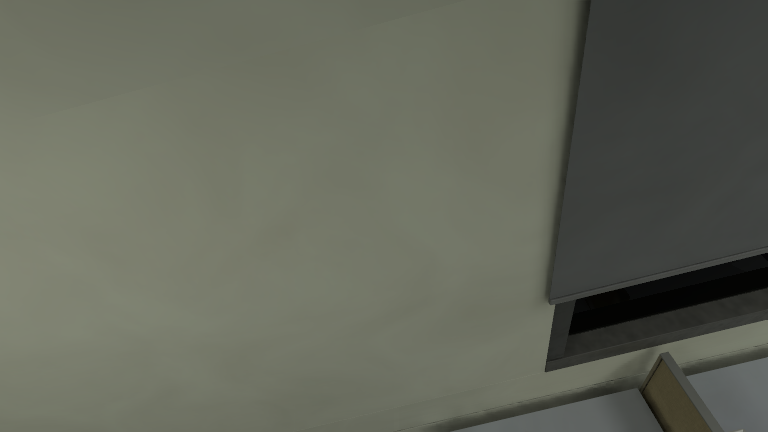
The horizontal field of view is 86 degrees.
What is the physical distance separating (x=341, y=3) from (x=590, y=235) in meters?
0.704

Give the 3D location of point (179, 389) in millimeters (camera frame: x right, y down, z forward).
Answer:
(-562, 477, 1136)

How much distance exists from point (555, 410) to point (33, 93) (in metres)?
1.734

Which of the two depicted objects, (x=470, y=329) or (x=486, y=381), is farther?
(x=486, y=381)

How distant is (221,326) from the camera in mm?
965

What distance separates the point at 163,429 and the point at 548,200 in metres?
1.320

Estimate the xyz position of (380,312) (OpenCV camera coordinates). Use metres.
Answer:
(-0.009, 0.239, 1.023)

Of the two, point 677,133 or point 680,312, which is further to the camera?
point 680,312

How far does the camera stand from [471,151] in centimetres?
72.1

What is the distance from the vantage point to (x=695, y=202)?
0.879 m

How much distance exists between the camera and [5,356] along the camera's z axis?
0.922 m

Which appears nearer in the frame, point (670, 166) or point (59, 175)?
point (59, 175)

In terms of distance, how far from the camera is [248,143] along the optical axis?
2.117 feet

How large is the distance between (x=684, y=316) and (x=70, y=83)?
5.642 ft

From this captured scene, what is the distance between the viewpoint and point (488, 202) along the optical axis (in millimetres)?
814

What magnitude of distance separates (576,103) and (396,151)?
299 mm

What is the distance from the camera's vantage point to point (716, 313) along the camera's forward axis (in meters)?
1.363

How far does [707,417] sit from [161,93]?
160.4cm

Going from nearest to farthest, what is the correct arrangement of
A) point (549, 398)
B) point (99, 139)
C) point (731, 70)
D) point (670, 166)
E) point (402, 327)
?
point (99, 139)
point (731, 70)
point (670, 166)
point (402, 327)
point (549, 398)

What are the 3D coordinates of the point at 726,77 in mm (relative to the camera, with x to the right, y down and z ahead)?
(555, -225, 670)

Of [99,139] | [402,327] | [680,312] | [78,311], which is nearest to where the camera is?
[99,139]

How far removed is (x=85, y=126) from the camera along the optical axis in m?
0.588

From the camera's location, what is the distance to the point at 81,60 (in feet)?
1.731
